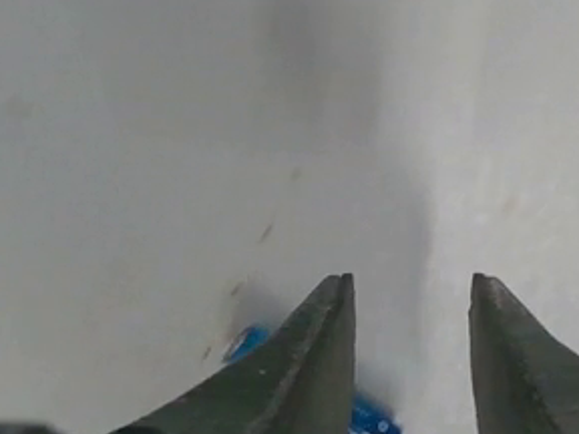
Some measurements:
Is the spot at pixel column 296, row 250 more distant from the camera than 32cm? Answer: No
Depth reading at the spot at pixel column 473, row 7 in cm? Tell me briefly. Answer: The camera is 16.5cm from the spot at pixel column 473, row 7.
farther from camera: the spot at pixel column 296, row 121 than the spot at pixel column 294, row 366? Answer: Yes
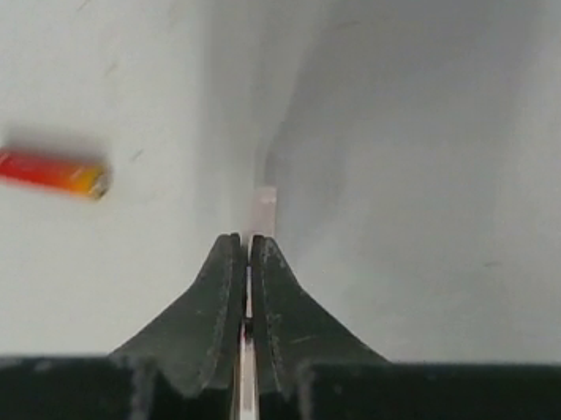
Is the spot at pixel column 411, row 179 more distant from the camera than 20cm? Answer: No
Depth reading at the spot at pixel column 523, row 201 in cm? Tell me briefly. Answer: The camera is 14.5cm from the spot at pixel column 523, row 201.
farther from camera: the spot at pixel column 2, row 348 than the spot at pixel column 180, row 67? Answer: Yes
